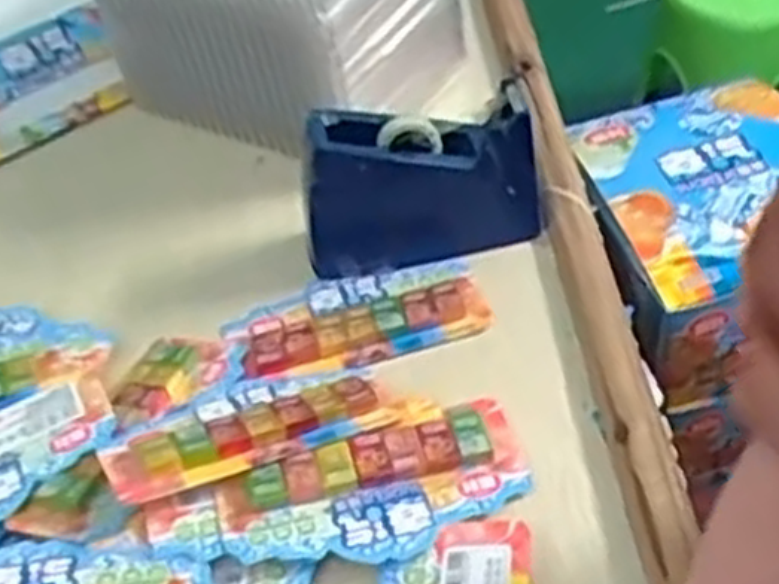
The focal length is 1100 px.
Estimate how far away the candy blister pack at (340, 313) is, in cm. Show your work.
Edge pixels: (229, 341), (485, 298)
True size ≈ 14.7 cm
Size in the image = √((485 − 229)² + (341 − 298)²) = 260 px
Depth = focal length × true size ÷ size in the image = 1100 × 14.7 ÷ 260 = 62.2 cm
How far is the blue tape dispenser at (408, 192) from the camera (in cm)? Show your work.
Edge pixels: (305, 201), (536, 165)
True size ≈ 13.6 cm
Size in the image = √((536 − 305)² + (201 − 165)²) = 234 px
Depth = focal length × true size ÷ size in the image = 1100 × 13.6 ÷ 234 = 63.9 cm
